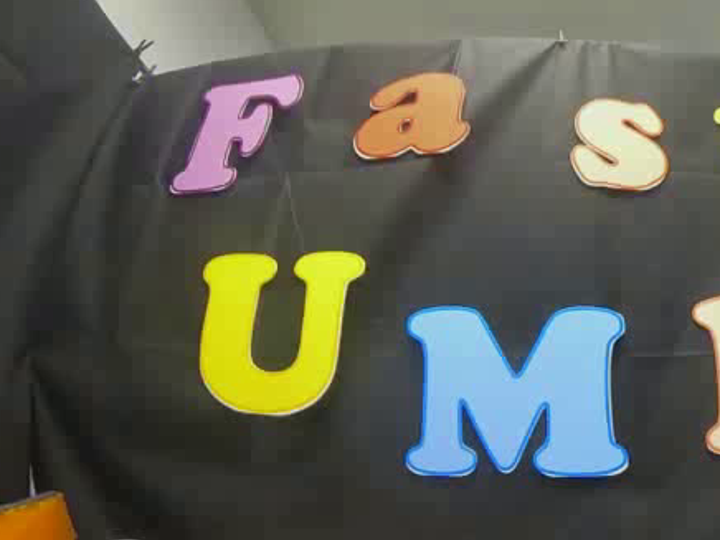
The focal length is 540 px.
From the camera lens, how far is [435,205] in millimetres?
994

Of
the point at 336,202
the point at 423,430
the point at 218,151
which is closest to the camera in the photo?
the point at 423,430

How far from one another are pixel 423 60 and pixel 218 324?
78.8cm

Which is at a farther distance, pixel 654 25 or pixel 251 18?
pixel 251 18

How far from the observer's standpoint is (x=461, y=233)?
3.127ft

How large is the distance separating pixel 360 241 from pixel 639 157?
56.9 cm

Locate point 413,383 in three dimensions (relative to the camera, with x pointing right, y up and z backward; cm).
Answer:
(8.5, -21.3, -87.2)

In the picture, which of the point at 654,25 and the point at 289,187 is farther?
the point at 654,25

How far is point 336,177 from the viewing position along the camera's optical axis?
109.2 cm

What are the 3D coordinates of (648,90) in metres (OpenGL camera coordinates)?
(0.572, 0.466, -0.972)

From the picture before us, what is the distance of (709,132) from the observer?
0.878 m

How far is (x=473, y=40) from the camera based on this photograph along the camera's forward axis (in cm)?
117.3

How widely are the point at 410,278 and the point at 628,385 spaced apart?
43.3 centimetres

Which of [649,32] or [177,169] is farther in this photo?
[649,32]

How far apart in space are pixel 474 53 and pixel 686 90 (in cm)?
49.4

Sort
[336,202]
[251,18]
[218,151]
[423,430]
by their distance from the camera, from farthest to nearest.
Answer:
[251,18] → [218,151] → [336,202] → [423,430]

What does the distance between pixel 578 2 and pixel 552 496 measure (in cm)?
242.7

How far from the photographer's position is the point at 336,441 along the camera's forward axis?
0.881 m

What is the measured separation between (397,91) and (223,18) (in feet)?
6.250

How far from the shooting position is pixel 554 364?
2.616 feet

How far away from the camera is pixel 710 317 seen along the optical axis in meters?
0.721

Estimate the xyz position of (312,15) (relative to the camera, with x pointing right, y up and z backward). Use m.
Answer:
(-0.425, 1.531, -2.637)

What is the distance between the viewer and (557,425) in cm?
75.8
